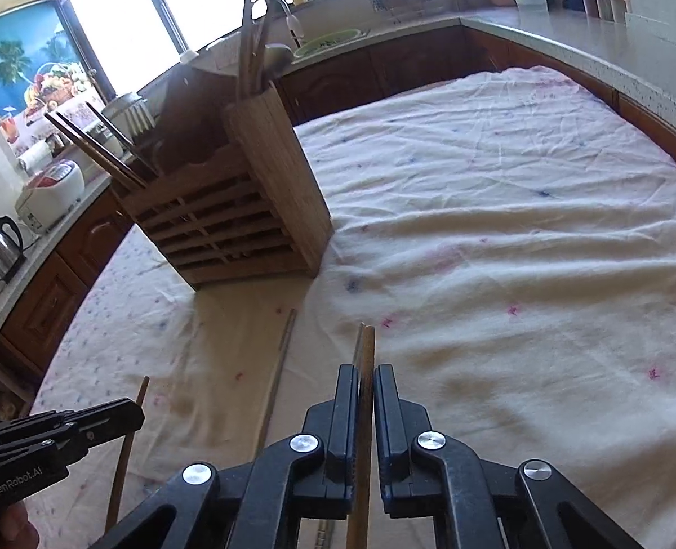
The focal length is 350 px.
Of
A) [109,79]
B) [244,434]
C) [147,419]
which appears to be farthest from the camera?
[109,79]

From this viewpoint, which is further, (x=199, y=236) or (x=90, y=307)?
(x=90, y=307)

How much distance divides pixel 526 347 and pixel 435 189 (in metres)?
0.17

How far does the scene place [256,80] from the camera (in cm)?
20.5

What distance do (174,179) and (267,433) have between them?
0.584ft

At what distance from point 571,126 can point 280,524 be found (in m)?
0.40

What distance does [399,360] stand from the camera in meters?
0.18

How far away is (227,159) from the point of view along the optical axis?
20.0 cm

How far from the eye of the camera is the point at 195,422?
0.20 m

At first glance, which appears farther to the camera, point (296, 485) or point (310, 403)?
point (310, 403)

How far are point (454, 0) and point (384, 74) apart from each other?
59.5cm

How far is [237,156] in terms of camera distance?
0.645 feet

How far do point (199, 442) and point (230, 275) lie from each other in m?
0.14

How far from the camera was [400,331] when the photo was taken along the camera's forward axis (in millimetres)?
196

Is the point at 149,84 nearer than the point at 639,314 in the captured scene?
No

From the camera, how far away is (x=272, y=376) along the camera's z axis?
0.20 metres

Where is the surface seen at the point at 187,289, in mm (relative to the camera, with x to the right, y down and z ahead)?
(-151, 14, 325)

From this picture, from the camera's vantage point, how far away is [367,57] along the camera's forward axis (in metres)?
1.07

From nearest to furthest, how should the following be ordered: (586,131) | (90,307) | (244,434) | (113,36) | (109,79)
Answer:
(244,434), (586,131), (90,307), (113,36), (109,79)

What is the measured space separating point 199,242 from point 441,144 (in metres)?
0.26

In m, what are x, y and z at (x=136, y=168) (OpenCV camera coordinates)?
(-0.175, -0.092, 0.253)

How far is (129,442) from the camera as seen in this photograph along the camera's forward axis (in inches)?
8.12

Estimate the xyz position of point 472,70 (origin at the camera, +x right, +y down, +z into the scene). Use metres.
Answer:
(0.476, -0.750, 1.038)
